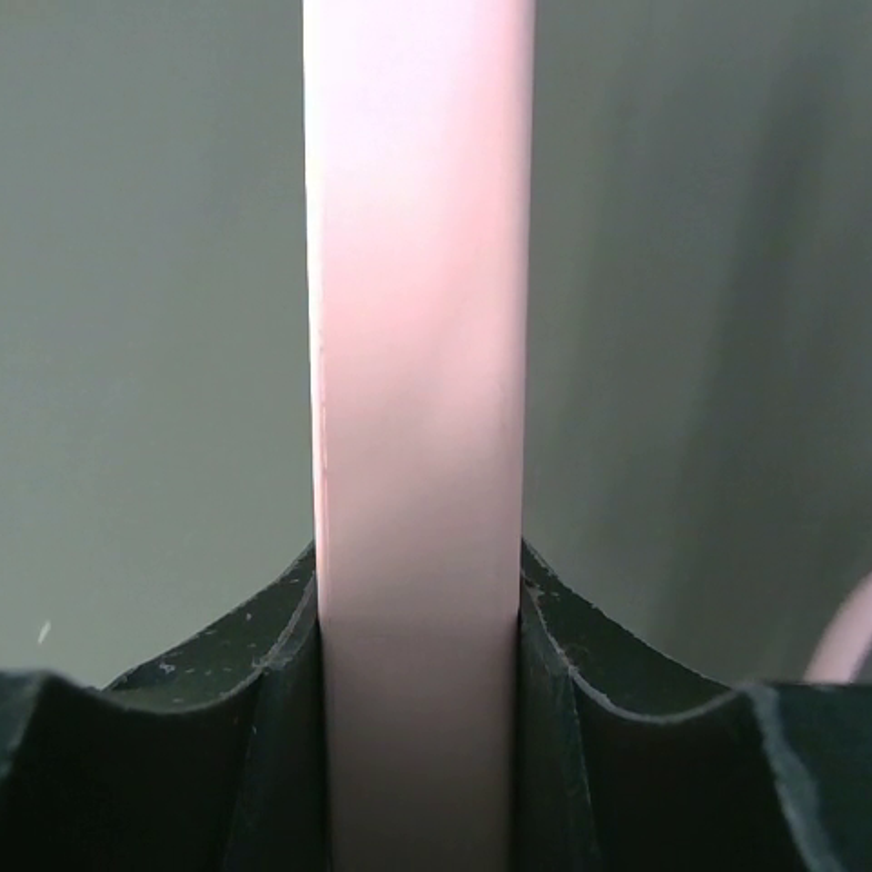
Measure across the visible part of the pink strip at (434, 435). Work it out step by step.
Actual size ≈ 2.6 cm
Endpoints: (315, 435), (522, 435)
Size in pixels = 522 - 315 = 207 px
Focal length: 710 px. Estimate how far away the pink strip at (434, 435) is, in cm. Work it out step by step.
Distance from the camera = focal length · actual size / size in pixels = 710 · 2.6 / 207 = 8.9 cm
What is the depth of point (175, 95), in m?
0.25
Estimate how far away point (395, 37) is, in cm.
8.1
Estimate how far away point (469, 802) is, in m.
0.10
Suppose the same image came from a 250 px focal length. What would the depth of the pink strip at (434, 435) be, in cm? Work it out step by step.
Distance from the camera = focal length · actual size / size in pixels = 250 · 2.6 / 207 = 3.1 cm
